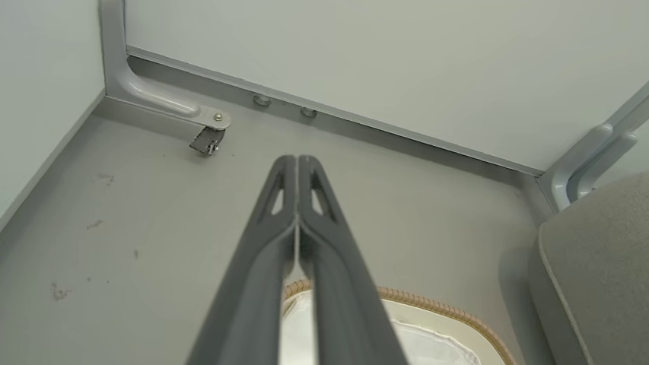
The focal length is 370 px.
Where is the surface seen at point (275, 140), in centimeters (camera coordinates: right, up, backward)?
(-10.0, 8.8, -74.8)

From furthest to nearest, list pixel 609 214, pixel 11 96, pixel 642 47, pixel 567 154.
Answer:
pixel 567 154 → pixel 642 47 → pixel 609 214 → pixel 11 96

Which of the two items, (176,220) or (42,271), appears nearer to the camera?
(42,271)

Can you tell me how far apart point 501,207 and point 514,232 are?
6.4 centimetres

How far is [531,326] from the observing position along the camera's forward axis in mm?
686

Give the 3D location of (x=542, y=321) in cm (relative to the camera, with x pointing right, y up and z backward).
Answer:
(35.0, -22.2, -64.2)

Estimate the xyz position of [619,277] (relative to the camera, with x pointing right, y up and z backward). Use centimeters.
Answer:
(38.5, -12.3, -51.8)

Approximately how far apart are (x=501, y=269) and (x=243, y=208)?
50.3cm

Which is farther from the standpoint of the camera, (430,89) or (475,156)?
(475,156)

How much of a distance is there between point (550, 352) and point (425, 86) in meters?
0.505

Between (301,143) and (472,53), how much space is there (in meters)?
0.362

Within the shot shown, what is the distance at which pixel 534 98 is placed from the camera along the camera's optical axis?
2.411 feet

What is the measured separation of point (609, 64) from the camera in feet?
2.225

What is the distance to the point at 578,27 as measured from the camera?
0.625 metres

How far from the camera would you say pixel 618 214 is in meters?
0.541

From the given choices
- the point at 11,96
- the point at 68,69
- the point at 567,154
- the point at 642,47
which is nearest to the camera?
the point at 11,96

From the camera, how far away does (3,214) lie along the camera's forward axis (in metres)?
0.382

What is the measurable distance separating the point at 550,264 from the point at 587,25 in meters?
0.400

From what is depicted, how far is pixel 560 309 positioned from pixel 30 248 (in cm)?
76.0

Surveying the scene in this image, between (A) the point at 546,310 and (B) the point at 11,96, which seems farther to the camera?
(A) the point at 546,310

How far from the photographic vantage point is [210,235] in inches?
22.32

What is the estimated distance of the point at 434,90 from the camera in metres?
0.720

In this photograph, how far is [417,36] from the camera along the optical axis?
2.081ft
